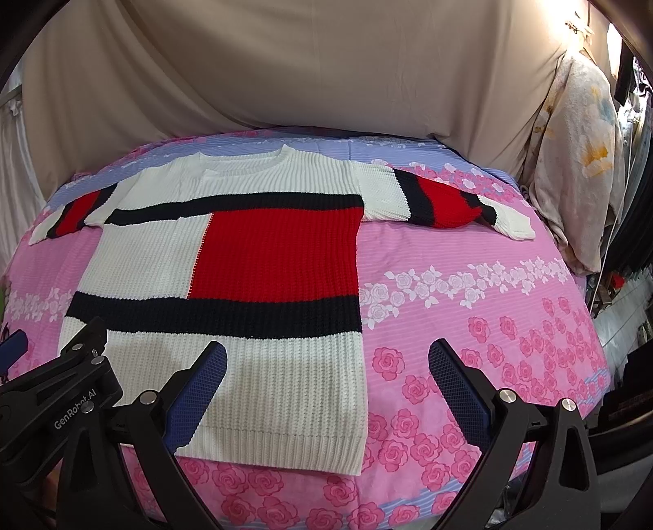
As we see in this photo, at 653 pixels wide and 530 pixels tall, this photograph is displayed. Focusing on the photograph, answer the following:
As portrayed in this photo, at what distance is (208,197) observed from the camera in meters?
0.351

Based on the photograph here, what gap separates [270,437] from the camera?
18.5 cm

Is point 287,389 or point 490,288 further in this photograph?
point 490,288

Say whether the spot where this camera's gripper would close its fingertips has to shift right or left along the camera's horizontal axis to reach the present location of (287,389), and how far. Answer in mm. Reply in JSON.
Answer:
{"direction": "left", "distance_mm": 38}

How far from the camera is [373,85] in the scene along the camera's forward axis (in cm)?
43.5

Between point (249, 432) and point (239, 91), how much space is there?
0.643m

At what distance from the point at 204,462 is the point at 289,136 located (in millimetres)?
668

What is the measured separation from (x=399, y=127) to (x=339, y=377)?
594mm

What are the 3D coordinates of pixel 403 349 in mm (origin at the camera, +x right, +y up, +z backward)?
(84, -82, -263)

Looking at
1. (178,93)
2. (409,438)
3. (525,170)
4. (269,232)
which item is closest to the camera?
(409,438)

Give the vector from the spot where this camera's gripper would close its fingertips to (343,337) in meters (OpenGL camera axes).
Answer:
(0.015, -0.026, -0.117)

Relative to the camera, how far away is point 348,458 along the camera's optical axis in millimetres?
177

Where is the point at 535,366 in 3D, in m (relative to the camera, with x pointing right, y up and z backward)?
(0.292, -0.129, -0.250)

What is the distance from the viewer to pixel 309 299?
0.870 feet

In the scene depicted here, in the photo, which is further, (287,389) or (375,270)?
(375,270)

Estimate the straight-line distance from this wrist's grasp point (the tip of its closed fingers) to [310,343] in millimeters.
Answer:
117

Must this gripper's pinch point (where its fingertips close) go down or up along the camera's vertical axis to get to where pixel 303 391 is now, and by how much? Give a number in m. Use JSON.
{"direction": "down", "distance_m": 0.070}

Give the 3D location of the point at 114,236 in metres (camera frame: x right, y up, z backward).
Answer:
(-0.329, 0.060, -0.286)

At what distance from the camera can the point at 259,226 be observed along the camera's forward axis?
315mm

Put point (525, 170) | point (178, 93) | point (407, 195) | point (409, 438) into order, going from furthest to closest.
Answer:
point (525, 170) > point (178, 93) > point (407, 195) > point (409, 438)

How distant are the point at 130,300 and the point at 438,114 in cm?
70.9

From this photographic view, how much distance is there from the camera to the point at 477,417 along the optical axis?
6.3cm

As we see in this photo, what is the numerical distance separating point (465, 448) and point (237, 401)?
0.237 meters

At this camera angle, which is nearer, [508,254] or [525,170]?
[508,254]

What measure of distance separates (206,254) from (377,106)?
49.8 centimetres

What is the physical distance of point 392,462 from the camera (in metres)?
0.185

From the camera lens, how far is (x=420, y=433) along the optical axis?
0.205m
